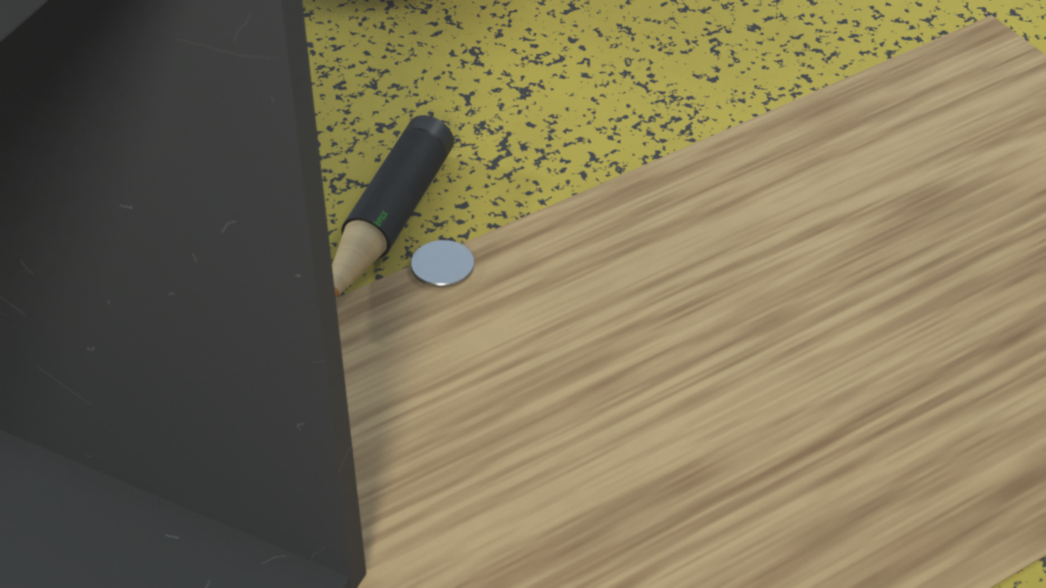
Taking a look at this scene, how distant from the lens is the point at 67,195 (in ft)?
1.481

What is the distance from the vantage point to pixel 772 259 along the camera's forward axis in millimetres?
614

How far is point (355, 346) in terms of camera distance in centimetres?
58.6

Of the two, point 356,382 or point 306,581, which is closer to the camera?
point 306,581

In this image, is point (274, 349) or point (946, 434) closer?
point (274, 349)

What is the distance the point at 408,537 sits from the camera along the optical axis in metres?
0.531

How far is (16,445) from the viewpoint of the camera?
547 millimetres

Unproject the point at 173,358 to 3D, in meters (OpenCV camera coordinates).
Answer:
(-0.093, 0.017, 0.479)

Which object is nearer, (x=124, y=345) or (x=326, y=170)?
(x=124, y=345)

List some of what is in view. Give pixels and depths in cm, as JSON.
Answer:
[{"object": "coin", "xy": [442, 264], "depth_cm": 61.0}]

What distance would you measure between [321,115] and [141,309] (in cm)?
21.4

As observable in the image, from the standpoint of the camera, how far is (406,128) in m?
0.640

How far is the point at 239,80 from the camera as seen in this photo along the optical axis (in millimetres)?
392

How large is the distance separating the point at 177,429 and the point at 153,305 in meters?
0.050

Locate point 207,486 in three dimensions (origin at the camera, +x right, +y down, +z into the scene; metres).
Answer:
(-0.091, 0.055, 0.516)

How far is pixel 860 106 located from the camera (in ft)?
2.203

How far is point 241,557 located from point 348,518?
42 millimetres

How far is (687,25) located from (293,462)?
298mm
